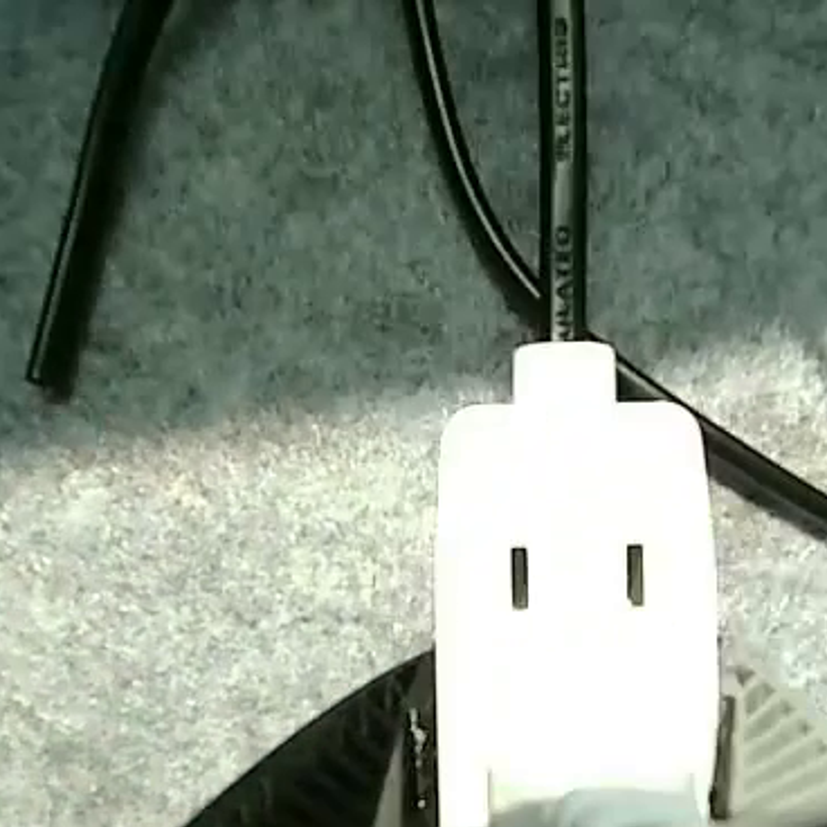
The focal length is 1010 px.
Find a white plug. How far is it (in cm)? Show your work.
Position in the image: (601, 718)
Endpoints: (437, 628), (715, 622)
Apparent size = sqrt((715 - 437)^2 + (628 - 622)^2) = 278 px
Physical size: about 2.7 cm
Distance = focal length * physical size / apparent size = 1010 * 2.7 / 278 = 9.8 cm
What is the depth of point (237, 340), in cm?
11.4
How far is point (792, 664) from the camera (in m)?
0.116
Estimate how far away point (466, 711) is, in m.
0.100
